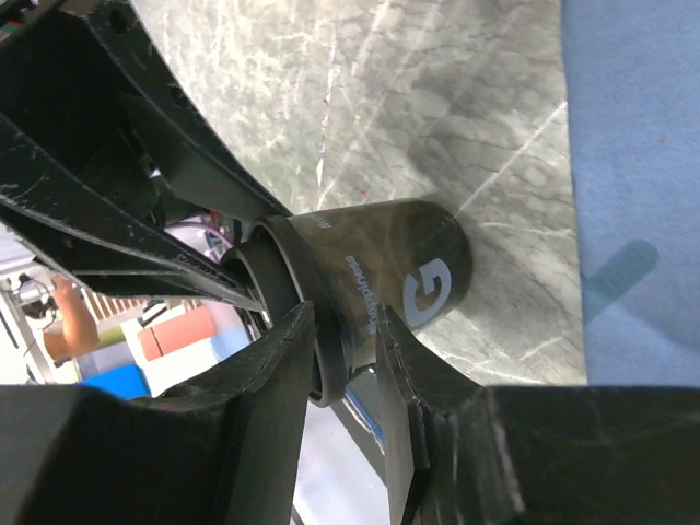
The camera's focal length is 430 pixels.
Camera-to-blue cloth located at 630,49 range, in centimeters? 13cm
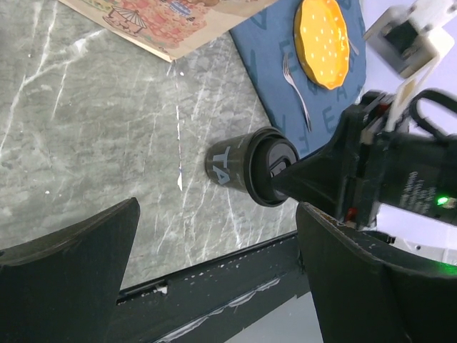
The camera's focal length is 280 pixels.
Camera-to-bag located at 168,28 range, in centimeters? 27cm
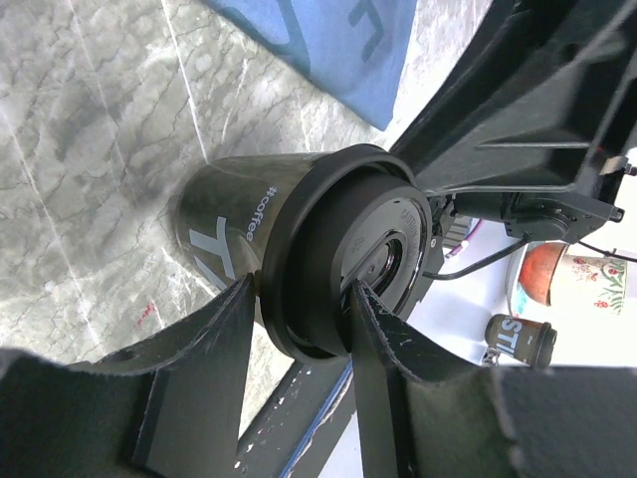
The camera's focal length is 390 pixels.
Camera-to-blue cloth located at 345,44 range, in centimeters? 25cm
